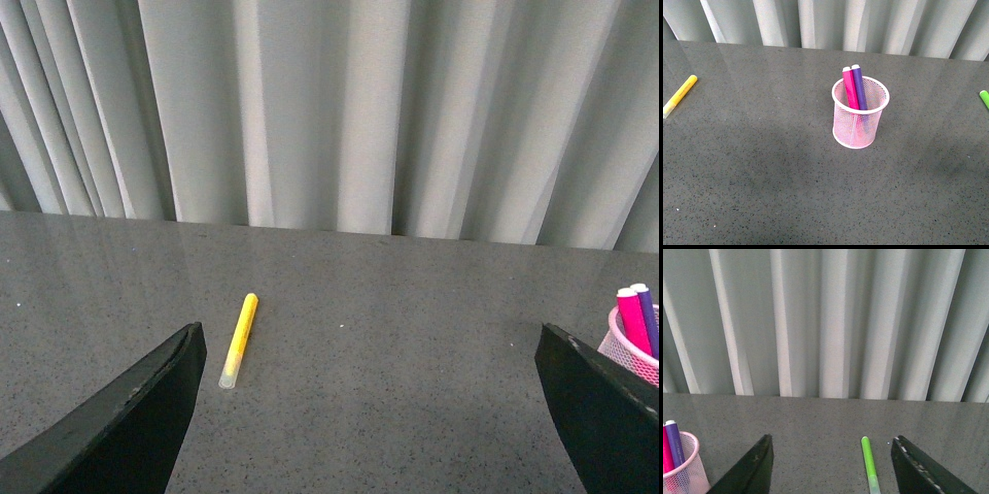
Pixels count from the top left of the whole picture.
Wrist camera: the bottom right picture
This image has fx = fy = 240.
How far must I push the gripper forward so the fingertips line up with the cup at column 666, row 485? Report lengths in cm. 12.5 centimeters.
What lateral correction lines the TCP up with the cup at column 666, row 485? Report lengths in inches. Estimate: 7.5 inches left.
